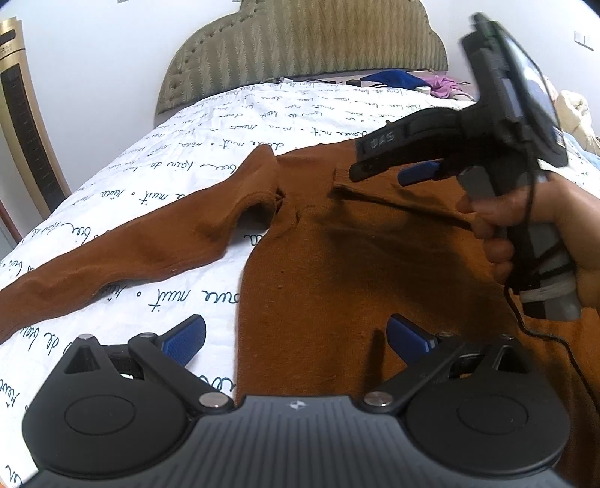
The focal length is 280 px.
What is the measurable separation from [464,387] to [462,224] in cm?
21.9

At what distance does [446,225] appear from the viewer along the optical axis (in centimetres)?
23.8

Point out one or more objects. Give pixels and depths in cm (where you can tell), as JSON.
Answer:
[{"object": "white sheet", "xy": [195, 158], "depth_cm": 34.3}, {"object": "brown knit sweater", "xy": [330, 278], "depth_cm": 20.3}, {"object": "collar", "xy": [341, 180], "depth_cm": 27.4}, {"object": "dark blue cloth", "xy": [390, 79], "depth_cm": 94.8}, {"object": "tall gold appliance", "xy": [26, 124]}, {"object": "pink cloth", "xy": [444, 85], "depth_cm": 90.8}]

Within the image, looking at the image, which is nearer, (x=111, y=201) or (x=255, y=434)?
(x=255, y=434)

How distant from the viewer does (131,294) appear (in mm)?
198

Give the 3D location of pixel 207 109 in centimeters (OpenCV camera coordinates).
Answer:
(-18.9, -29.5, 52.1)

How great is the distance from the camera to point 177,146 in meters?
0.370

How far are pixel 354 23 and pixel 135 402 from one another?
1.570 meters

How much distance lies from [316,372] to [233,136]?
0.350 m

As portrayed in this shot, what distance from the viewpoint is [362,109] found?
49.7 centimetres

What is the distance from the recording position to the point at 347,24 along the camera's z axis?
1035 millimetres

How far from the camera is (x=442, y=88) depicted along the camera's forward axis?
0.907 m

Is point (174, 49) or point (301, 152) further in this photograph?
point (174, 49)

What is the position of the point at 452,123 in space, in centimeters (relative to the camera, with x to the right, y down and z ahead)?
(8.1, -6.6, 12.0)

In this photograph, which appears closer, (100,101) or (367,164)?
(367,164)

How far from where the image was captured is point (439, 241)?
225 mm

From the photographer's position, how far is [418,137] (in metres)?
0.131

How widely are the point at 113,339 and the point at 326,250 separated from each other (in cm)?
17.6
